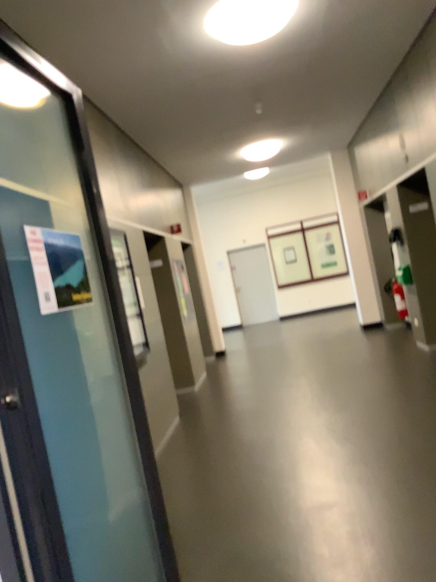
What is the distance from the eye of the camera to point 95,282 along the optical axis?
2.05 metres

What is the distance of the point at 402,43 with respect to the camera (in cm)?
414

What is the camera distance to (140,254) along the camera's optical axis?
4.76 m

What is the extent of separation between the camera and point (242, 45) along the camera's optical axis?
3.60 metres

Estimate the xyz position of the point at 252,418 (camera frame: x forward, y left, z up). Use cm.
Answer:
(459, -32, -123)

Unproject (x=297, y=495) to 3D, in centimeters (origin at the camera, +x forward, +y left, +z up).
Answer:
(292, -48, -126)

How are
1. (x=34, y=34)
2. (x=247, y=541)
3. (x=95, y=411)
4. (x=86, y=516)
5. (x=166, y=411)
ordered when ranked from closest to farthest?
(x=86, y=516)
(x=95, y=411)
(x=247, y=541)
(x=34, y=34)
(x=166, y=411)

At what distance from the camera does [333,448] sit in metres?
3.55

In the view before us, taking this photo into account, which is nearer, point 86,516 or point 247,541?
point 86,516

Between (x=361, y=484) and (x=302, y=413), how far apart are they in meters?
1.51

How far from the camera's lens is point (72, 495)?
5.03 ft

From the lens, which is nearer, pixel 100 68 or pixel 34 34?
pixel 34 34

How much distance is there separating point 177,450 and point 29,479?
2.95 m

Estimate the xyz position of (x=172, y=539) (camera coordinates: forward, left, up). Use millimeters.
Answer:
(2715, 262, -1411)

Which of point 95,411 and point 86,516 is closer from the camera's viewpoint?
point 86,516

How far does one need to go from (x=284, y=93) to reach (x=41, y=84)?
11.1 ft

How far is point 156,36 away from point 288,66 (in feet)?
4.60

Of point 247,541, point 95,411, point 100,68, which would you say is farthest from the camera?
point 100,68

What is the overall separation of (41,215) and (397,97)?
441 cm

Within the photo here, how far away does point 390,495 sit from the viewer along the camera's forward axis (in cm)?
273

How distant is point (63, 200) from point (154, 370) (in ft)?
9.36

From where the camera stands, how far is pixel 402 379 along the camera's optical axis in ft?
15.9

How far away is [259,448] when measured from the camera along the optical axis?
12.5ft
